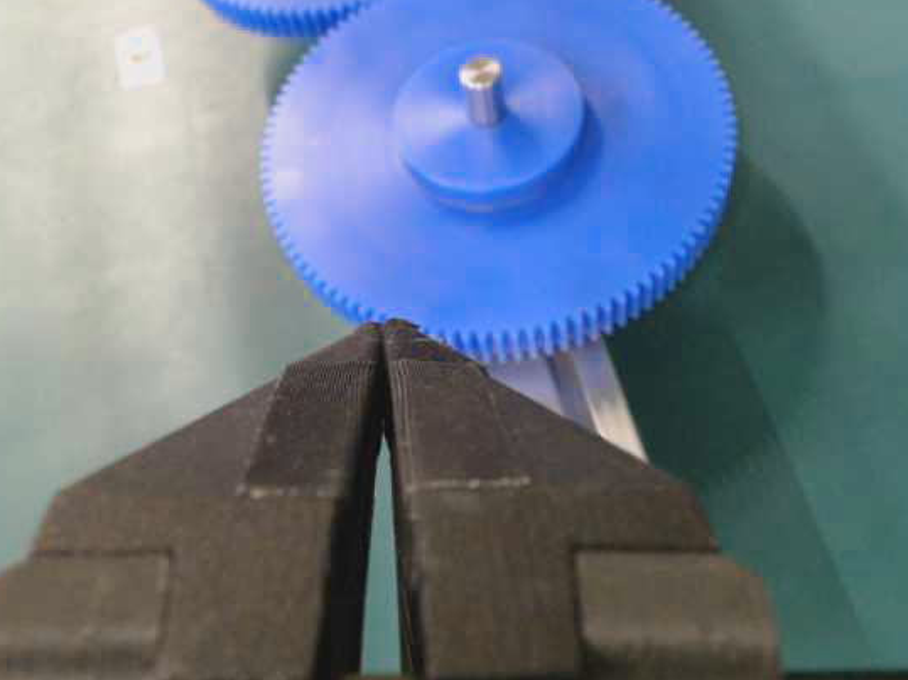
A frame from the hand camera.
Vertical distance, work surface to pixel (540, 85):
0.064 meters.
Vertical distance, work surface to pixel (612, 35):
0.056 meters.
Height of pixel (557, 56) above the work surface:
0.056 meters.
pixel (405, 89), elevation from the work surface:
0.062 meters.
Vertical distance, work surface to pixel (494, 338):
0.049 meters.
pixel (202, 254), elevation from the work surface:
0.000 meters.
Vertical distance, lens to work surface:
0.322 meters.
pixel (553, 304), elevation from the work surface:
0.051 meters.
